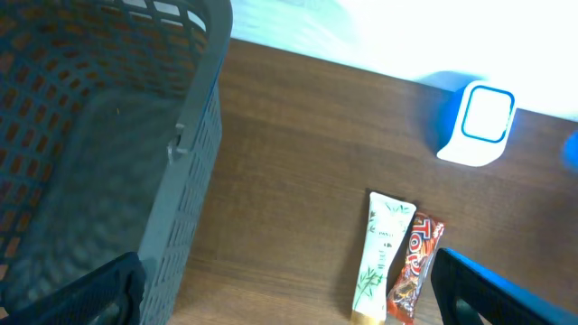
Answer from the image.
[request] Looking at this photo, what's the depth of the red foil packet?
Options: 0.143 m | 0.212 m | 0.472 m | 0.317 m
[reply] 0.472 m
[request] Where does the red foil packet sit, left or right, with respect to the gripper?
Options: left | right
[reply] right
